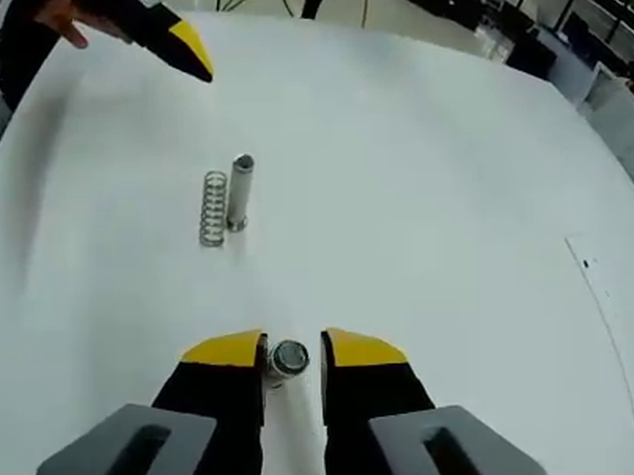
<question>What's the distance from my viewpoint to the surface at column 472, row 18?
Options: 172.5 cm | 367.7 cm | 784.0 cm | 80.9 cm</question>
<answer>367.7 cm</answer>
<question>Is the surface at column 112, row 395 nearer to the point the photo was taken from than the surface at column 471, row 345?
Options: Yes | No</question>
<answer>Yes</answer>
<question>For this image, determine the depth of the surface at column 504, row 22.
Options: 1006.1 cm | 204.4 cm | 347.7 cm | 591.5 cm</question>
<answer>347.7 cm</answer>
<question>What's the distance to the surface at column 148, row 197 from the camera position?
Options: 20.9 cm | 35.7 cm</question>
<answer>20.9 cm</answer>
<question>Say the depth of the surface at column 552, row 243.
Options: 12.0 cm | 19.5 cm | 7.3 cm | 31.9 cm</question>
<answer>31.9 cm</answer>
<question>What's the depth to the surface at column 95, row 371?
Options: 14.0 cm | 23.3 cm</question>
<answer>14.0 cm</answer>
